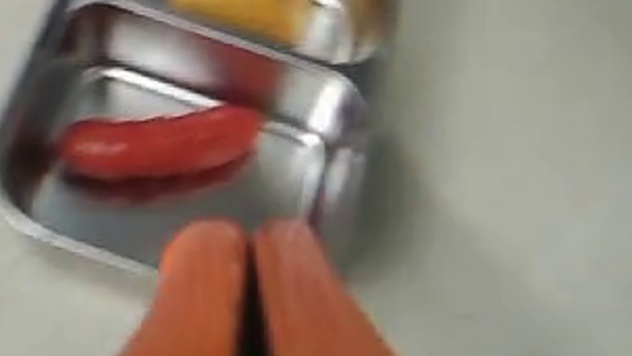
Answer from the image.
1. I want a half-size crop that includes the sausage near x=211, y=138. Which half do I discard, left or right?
Right.
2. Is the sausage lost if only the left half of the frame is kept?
No.
